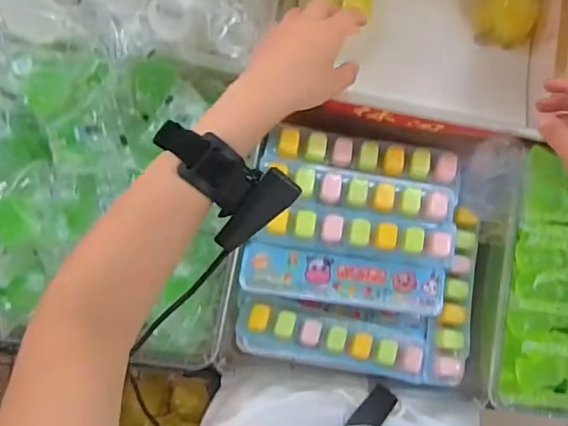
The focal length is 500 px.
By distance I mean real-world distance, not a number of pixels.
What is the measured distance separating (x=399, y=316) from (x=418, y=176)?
0.167m

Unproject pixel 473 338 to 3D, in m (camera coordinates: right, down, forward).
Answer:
(0.231, 0.152, 0.584)

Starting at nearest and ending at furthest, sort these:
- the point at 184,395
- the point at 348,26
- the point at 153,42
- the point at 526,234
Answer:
the point at 348,26, the point at 153,42, the point at 526,234, the point at 184,395

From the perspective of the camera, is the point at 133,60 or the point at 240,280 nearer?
the point at 133,60

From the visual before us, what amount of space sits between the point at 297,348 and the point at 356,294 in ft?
0.306

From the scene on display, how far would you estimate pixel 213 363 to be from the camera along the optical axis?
526 mm

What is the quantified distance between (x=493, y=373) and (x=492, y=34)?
0.379 m

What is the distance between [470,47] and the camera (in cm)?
55.1

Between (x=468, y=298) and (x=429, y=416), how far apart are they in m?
0.145

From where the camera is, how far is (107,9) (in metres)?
0.451

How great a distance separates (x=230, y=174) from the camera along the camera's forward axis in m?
0.352

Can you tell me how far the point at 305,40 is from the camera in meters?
0.398

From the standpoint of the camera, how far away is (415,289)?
54.4 centimetres

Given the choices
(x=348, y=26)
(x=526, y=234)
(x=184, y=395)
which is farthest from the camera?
(x=184, y=395)

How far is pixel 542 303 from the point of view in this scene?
1.687ft

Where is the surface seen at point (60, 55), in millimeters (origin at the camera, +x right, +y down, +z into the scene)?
(-189, -135, 459)

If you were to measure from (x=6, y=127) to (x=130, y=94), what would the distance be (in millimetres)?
105

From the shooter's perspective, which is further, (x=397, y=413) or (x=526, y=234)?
(x=526, y=234)

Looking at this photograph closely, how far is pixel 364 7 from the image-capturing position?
533mm

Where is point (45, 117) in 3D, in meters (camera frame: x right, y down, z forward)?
(-0.205, -0.083, 0.467)

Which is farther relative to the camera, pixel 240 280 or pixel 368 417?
pixel 240 280

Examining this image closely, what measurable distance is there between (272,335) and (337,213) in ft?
0.507

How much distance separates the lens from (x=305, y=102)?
38.7cm
